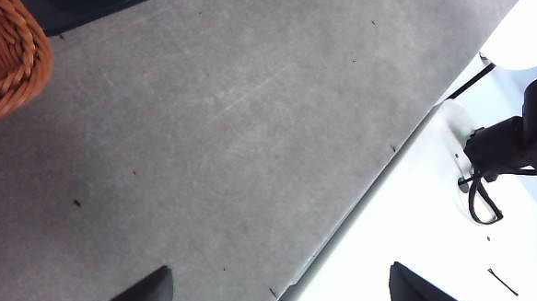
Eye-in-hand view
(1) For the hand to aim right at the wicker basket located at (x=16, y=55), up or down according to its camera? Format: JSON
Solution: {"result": "up"}
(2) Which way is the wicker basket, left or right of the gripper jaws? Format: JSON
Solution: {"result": "left"}
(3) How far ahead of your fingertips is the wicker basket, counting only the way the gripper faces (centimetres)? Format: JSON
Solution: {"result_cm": 13}
